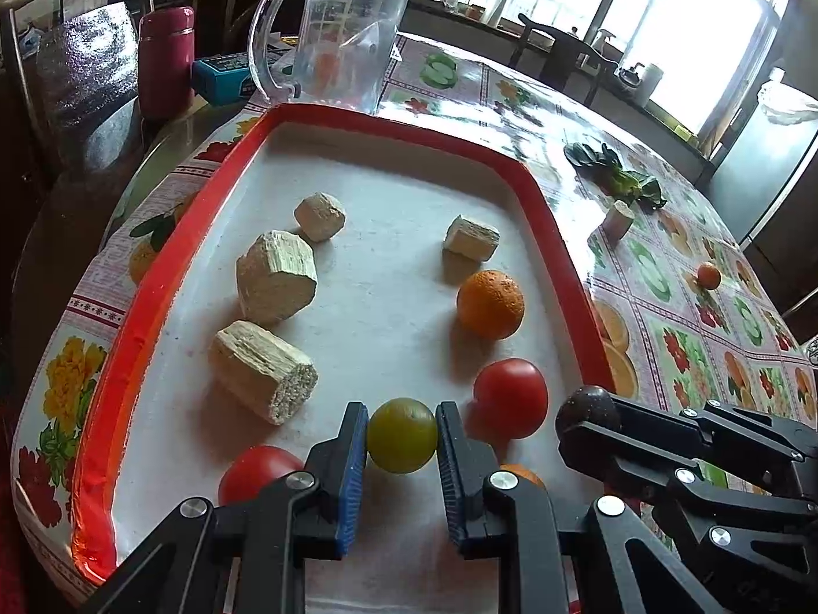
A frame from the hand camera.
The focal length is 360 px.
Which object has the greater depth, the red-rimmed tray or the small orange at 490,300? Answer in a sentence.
The small orange, it's more distant.
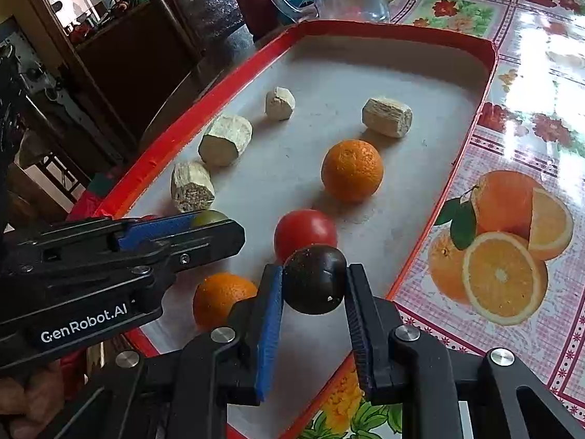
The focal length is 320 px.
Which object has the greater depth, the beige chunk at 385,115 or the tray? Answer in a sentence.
The tray, it's more distant.
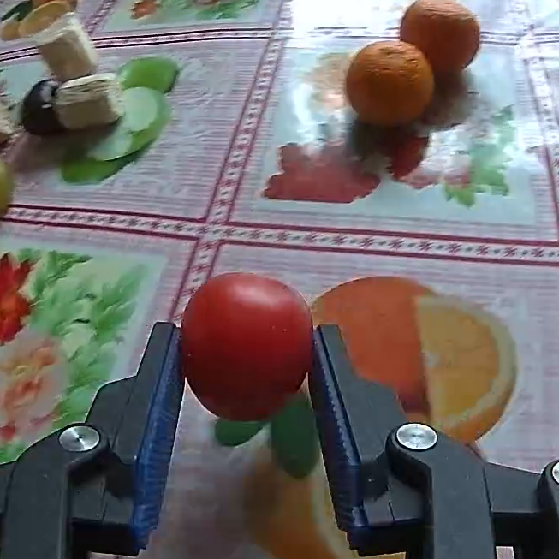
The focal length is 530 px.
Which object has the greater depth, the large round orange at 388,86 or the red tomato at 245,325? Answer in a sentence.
The large round orange, it's more distant.
